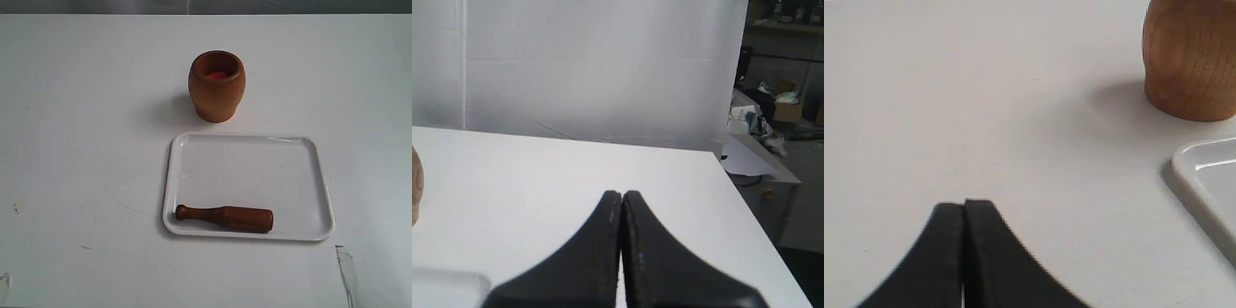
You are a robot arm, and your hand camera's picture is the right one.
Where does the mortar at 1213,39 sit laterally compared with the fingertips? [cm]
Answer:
17.0 cm to the right
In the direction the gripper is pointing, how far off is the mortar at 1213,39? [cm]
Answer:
about 24.9 cm
